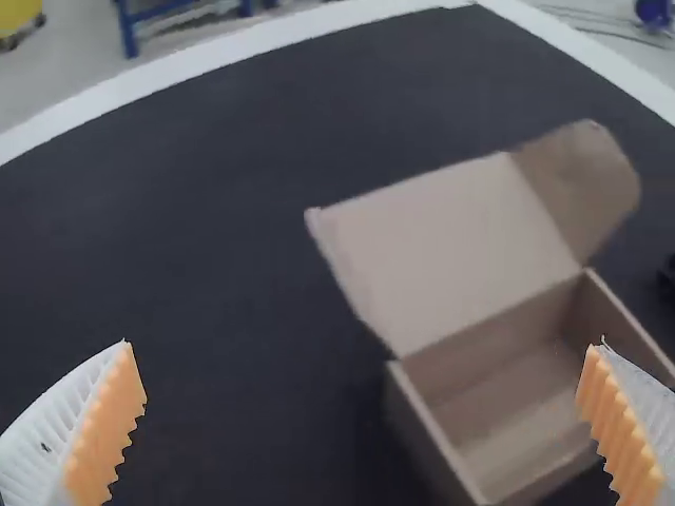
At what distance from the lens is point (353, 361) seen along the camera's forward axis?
488 millimetres

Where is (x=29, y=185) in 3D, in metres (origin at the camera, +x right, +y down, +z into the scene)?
(-0.492, -0.115, 0.714)

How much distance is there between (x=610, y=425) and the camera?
0.109m

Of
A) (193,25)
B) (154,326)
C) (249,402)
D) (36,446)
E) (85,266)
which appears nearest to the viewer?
(36,446)

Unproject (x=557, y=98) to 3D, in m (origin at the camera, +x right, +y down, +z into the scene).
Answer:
(0.277, -0.236, 0.762)

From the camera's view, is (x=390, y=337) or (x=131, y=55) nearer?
(x=390, y=337)

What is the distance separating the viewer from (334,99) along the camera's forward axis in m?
0.780

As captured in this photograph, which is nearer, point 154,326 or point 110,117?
point 154,326

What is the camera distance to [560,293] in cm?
43.3

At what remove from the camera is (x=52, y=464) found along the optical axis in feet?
0.278

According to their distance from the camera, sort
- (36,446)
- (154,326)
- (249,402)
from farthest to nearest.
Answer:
(154,326) > (249,402) > (36,446)

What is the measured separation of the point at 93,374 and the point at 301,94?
0.739m

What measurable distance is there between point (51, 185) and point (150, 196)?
19.1 centimetres

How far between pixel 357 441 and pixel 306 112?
48.0 cm

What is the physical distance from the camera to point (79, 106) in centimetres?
86.4

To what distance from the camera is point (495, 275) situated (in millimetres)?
419

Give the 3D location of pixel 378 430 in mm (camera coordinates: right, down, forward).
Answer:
(11, 131, 441)

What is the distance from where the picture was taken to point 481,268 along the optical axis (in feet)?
1.378

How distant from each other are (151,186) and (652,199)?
2.001 feet

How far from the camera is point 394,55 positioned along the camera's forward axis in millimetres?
867

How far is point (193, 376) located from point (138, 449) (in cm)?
8.6

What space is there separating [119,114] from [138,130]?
8.0cm

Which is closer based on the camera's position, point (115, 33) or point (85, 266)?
point (85, 266)
